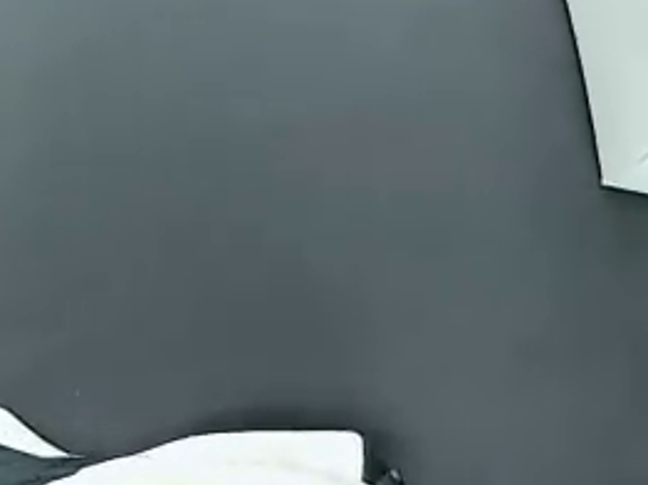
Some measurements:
Report the depth value at the surface at (424, 412). I'd estimate 0.192 metres.
How far is the surface at (268, 127) located from the surface at (624, 283)? My estimate is 0.178 metres.
In this picture, how far from the camera is the surface at (624, 283)? Around 0.214 metres.
Give me the depth of the surface at (582, 184). About 0.230 metres.
Estimate the camera's range to the surface at (268, 127). The depth is 0.232 metres.
